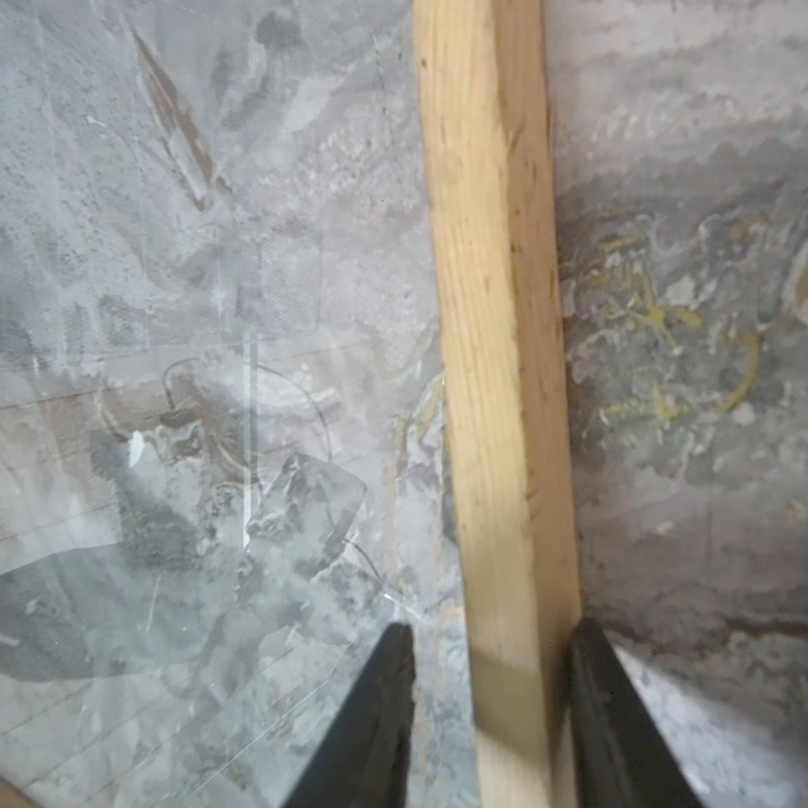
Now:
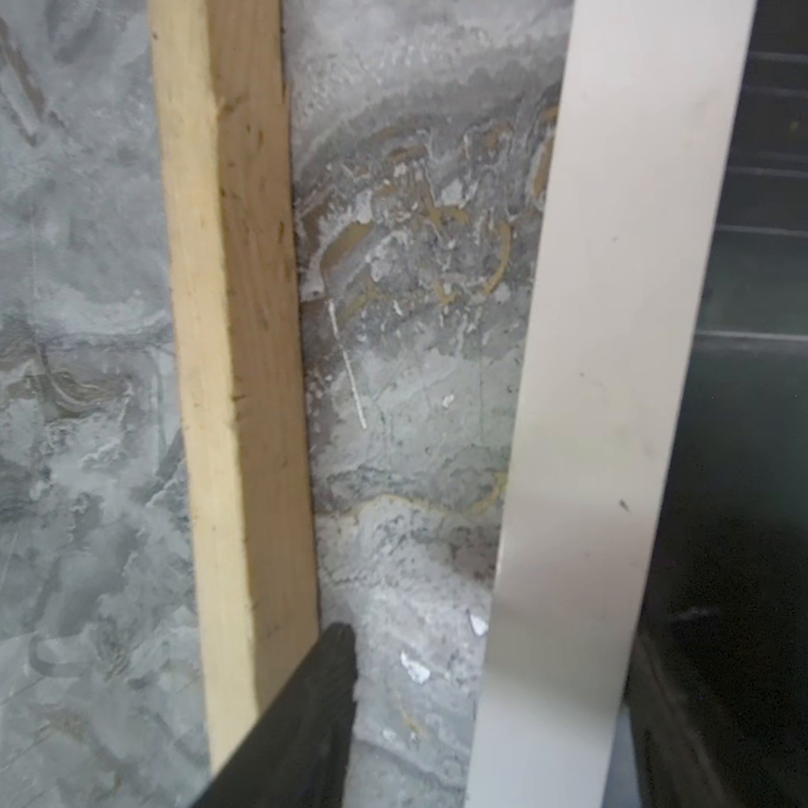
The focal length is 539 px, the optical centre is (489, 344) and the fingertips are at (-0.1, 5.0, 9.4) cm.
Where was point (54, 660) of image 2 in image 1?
[217, 708]
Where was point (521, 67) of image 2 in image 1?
[785, 145]
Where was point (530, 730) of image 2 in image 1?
out of view
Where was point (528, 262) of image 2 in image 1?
[782, 382]
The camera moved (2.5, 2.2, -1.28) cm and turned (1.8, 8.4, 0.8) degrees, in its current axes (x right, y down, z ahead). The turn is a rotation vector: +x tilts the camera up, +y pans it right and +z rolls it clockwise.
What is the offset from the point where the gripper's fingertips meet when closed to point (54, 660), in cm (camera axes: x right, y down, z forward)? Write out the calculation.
Same point in image 1: (217, 708)
Lens distortion: small
Without the rotation = (217, 708) rotated by (-1.8, -8.4, -0.8) degrees = (107, 774)
Parallax in y = 774 - 660 = 114 px
Pixels from centre = 774 - 344 = 430 px
Depth = (focal length · move down - pixels from centre · move ahead) / parallax = (539 · 2.2 - 430 · (-1.28)) / 114 = (1185.8 - (-550.4)) / 114 = 1736.2 / 114 = 15.2 cm
Right of the camera ≈ -12.3 cm
Down from the camera ≈ 8.3 cm
Offset = (right, down, depth) - fingertips = (-12.3, 8.3, 15.2) - (-0.1, 5.0, 9.4) = (-12.2, 3.3, 5.8) cm
Between the fingers? no
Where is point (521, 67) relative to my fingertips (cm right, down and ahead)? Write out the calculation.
Same point in image 1: (785, 145)
Lens distortion: small
Without the rotation = (785, 145) rotated by (-1.8, -8.4, -0.8) degrees = (684, 173)
Parallax in x = 684 - 521 = 163 px
Pixels from centre = 684 - 489 = 195 px
Depth = (focal length · move right - pixels from centre · move ahead) / parallax = (539 · 2.5 - 195 · (-1.28)) / 163 = (1347.5 - (-249.6)) / 163 = 1597.1 / 163 = 9.8 cm
Right of the camera ≈ 0.6 cm
Down from the camera ≈ -4.7 cm
Offset = (right, down, depth) - fingertips = (0.6, -4.7, 9.8) - (-0.1, 5.0, 9.4) = (0.7, -9.7, 0.4) cm
Between the fingers? no
